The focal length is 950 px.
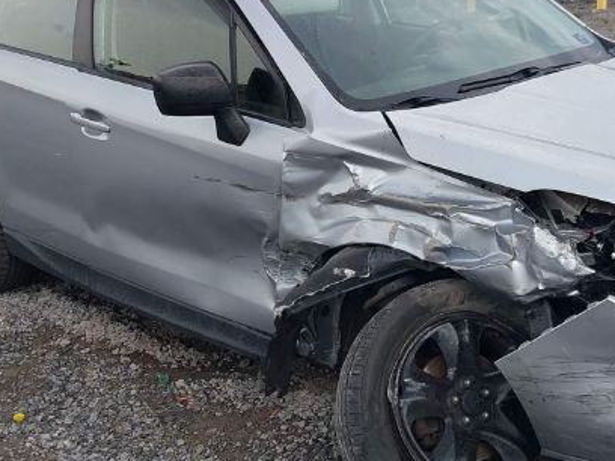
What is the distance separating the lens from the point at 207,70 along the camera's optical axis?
2.96 metres

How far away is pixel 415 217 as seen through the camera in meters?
2.64

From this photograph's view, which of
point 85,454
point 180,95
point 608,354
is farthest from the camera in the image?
point 85,454

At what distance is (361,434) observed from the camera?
2.71 meters

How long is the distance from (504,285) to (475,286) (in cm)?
12

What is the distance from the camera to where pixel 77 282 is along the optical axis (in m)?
4.07

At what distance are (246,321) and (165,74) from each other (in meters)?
0.85

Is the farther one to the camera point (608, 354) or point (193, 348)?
point (193, 348)

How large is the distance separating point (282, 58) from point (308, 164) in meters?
0.40

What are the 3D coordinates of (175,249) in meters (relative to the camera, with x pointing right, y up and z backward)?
(-0.45, -0.06, -3.44)

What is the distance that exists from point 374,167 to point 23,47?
205 centimetres

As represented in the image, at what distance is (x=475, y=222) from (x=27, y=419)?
2.03 metres

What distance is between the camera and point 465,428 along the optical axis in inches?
106

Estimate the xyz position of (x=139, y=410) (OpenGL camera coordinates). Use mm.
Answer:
(-605, -654, -3697)

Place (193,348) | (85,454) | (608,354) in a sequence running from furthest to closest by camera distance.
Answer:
1. (193,348)
2. (85,454)
3. (608,354)

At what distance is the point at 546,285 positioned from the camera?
94.4 inches

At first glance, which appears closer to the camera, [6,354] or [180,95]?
[180,95]

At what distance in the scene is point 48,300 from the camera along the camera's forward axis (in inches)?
190

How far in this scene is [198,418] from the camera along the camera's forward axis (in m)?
3.59

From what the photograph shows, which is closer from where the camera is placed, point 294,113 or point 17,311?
point 294,113

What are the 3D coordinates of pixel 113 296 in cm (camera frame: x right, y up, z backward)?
(-74, -25, -388)

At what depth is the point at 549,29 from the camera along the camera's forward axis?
3.70 m

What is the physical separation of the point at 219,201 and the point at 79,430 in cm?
104
